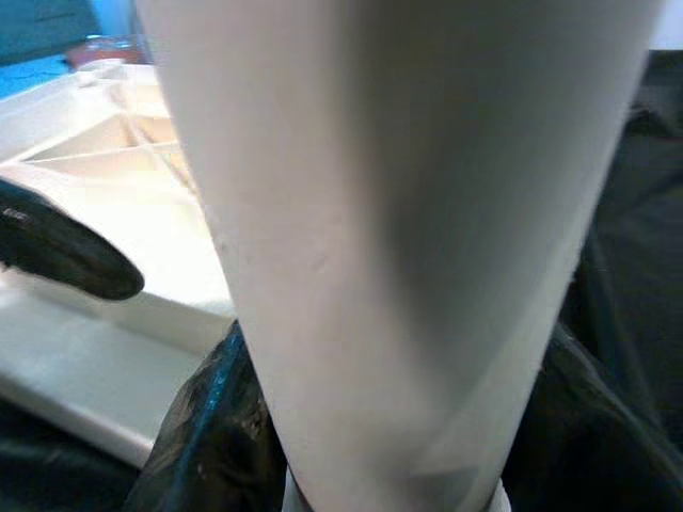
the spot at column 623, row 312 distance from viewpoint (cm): 20.7
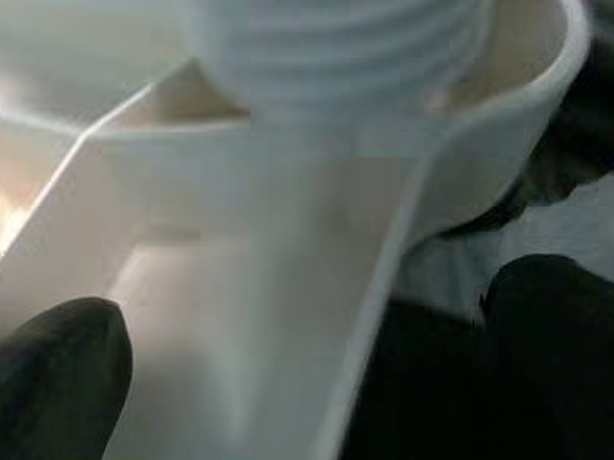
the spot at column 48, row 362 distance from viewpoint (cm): 7.1
